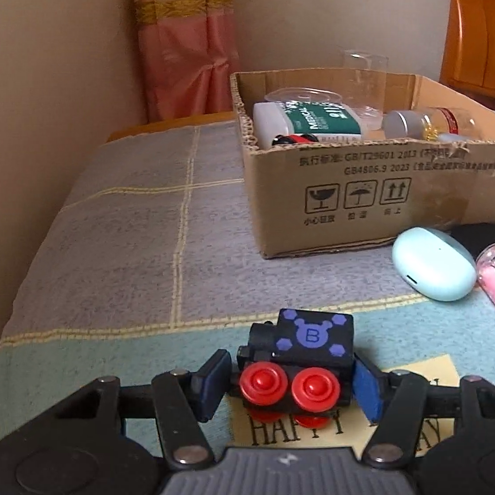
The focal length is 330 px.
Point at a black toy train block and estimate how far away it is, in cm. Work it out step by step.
Position in the image: (295, 364)
Edges: (237, 362), (353, 373)
Apparent size = √((353 − 237)² + (373 − 362)²) = 117 px
Real size ≈ 4.8 cm
Distance = focal length × real size / apparent size = 330 × 4.8 / 117 = 13.5 cm
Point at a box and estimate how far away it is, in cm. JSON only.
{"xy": [314, 196], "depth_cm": 18.3}
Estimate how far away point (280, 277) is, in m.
0.205
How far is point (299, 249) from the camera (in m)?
0.211
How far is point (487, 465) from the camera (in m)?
0.048
